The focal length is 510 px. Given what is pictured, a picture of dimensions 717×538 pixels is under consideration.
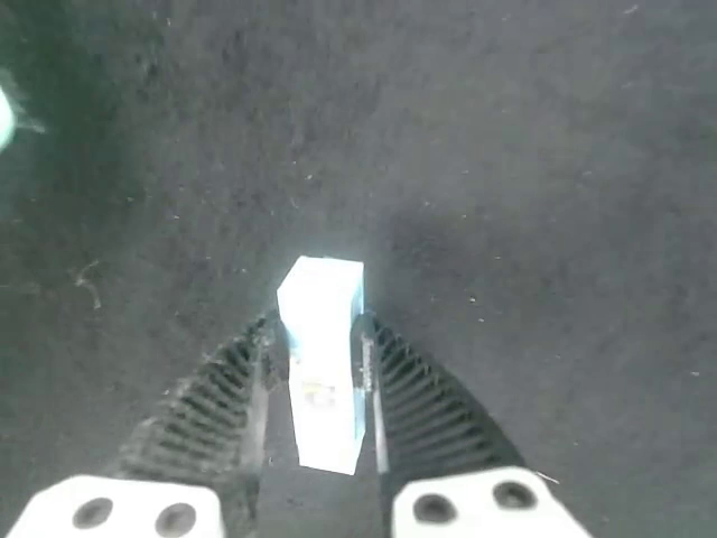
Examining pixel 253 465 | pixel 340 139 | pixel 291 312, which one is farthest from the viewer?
pixel 340 139

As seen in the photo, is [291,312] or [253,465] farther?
[291,312]

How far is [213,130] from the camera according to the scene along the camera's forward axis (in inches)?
5.94

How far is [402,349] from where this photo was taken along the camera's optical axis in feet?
0.384

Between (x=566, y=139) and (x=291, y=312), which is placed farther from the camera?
(x=566, y=139)

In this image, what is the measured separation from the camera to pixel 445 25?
0.144 m

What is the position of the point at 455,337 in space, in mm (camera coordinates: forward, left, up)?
(172, -35, -25)

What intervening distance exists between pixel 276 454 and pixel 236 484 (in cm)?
10.8

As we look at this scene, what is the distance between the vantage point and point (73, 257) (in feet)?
0.527

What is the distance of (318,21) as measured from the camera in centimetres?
14.3

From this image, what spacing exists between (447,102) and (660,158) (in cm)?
6.8

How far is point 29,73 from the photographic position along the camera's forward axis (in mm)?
145

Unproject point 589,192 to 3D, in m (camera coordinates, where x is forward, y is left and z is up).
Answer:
(0.159, -0.074, 0.022)

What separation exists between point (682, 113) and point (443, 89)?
73mm

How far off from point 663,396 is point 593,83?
112 mm

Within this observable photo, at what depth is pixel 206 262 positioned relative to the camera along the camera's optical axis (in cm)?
16.2

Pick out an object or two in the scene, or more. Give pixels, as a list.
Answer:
- small clear block (323, 376)

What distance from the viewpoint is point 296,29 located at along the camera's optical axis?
14.4 centimetres
